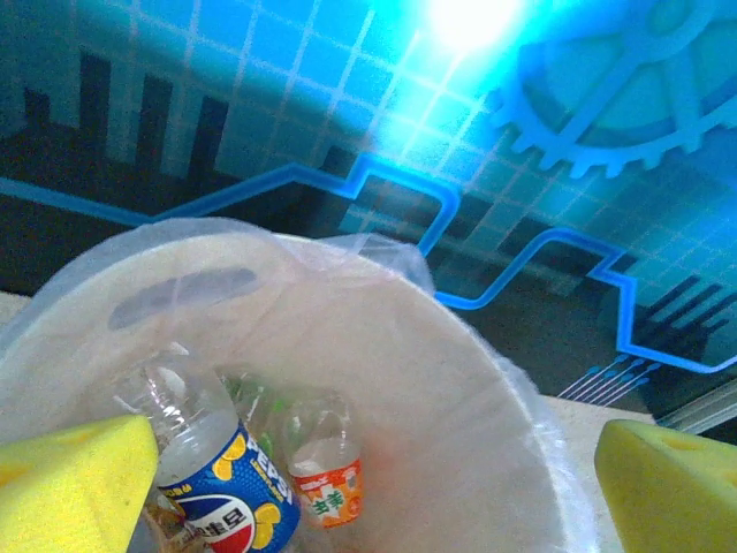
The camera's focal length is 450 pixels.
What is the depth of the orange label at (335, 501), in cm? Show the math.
Real size ≈ 4.0 cm
Endpoints: (327, 472), (342, 523)
Size in the image = √((342 - 327)² + (523 - 472)²) = 53 px
Distance = focal length × real size / size in the image = 450 × 4.0 / 53 = 34.0 cm
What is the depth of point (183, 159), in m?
0.386
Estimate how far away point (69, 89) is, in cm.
33.6
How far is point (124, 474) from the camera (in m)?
0.083
